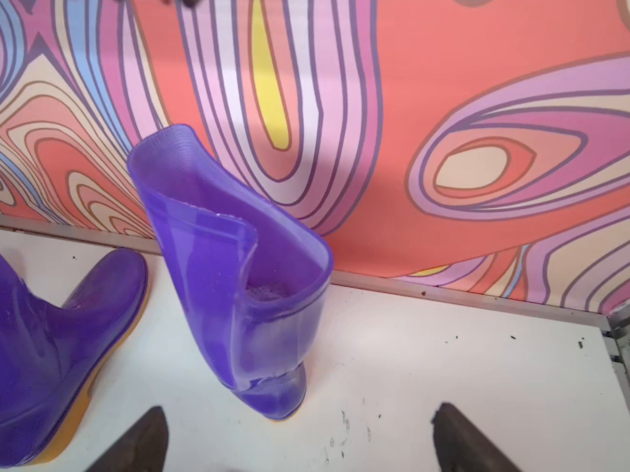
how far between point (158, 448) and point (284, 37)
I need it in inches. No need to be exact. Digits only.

11

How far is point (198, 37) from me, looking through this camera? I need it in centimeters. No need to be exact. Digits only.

28

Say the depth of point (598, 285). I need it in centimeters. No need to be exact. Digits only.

41

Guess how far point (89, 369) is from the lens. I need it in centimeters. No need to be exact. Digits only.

34

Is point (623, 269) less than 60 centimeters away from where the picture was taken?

Yes.

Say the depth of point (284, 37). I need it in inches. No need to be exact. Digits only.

11

